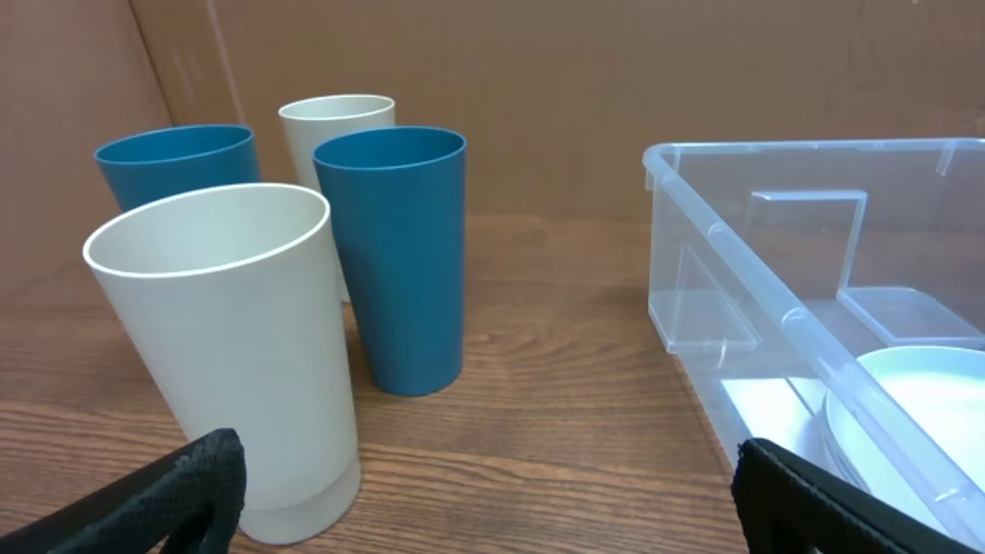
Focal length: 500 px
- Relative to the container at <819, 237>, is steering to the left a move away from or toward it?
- Away from
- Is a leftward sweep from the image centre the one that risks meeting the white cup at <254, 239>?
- Yes
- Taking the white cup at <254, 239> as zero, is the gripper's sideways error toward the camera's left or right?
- Right
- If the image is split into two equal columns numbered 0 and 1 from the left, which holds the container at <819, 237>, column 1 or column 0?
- Column 1
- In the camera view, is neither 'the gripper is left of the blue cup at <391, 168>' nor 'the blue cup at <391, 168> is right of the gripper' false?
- No
